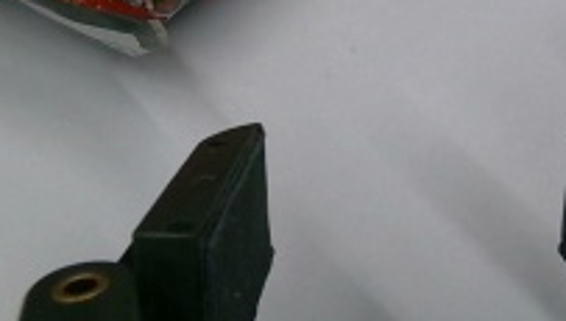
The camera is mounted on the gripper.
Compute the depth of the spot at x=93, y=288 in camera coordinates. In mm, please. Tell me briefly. Roughly 71 millimeters.
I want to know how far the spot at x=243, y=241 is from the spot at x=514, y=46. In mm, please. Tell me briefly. 138 millimeters
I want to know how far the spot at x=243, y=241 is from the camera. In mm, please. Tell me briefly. I'd say 85 millimeters.
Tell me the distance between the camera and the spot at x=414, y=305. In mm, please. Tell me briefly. Roughly 139 millimeters from the viewpoint.
